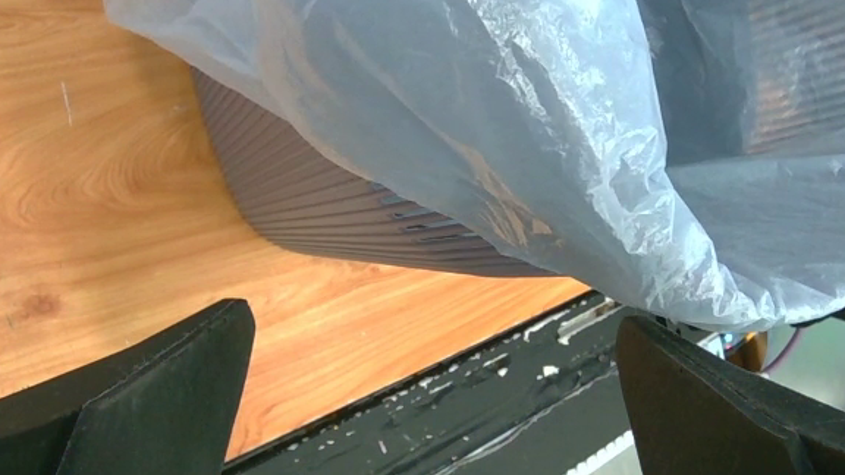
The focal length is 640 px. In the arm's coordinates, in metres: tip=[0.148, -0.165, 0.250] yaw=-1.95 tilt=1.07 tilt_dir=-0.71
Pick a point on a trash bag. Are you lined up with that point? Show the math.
Trash bag: at (775, 72)
Where the gripper would land if it went straight down: (217, 311)
Error right in the picture ≈ 0.176 m
Error up in the picture ≈ 0.106 m
Picture right, in the arm's axes = (cos(yaw), sin(yaw)) = (cos(-1.95), sin(-1.95)) = (-0.370, -0.929)
Picture up, in the arm's axes = (-sin(yaw), cos(yaw)) = (0.929, -0.370)
Move = error right × picture right + error up × picture up = 0.176 × (-0.370, -0.929) + 0.106 × (0.929, -0.370) = (0.033, -0.203) m
New position = tip + move = (0.148, -0.165) + (0.033, -0.203) = (0.181, -0.368) m
Distance to move = √(0.033² + (-0.203)²) = 0.206 m
Lined up (within 0.02 m)? 0.206 ≥ 0.02, so no
